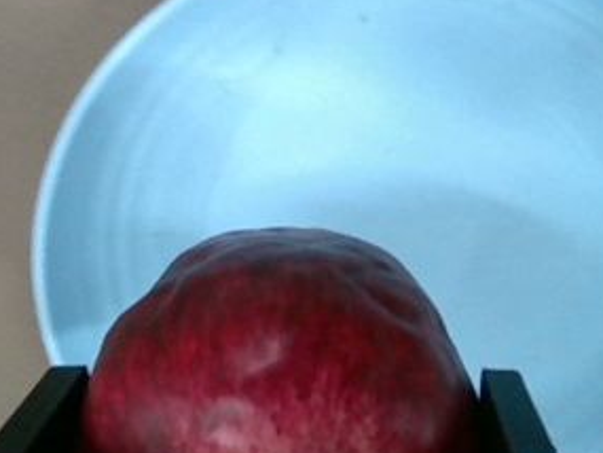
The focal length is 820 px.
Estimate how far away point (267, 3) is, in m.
0.210
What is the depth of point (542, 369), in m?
0.243
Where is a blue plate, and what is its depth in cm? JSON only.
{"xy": [451, 94], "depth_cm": 22.2}
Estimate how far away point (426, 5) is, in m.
0.211
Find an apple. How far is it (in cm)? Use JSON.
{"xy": [278, 443], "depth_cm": 12.0}
